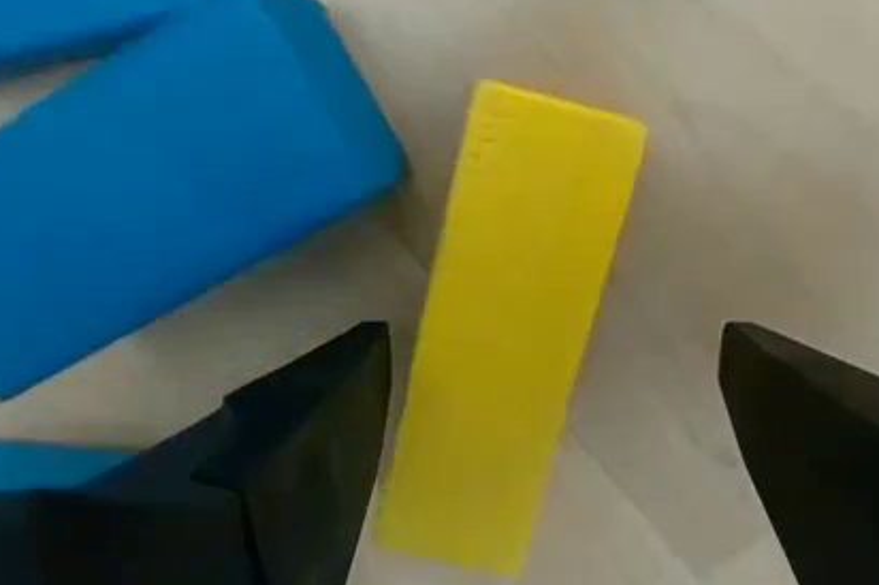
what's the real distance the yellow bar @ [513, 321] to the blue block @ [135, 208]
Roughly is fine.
5 cm
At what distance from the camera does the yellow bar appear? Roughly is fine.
10 cm
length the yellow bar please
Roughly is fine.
8 cm
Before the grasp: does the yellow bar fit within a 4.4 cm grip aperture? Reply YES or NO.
YES
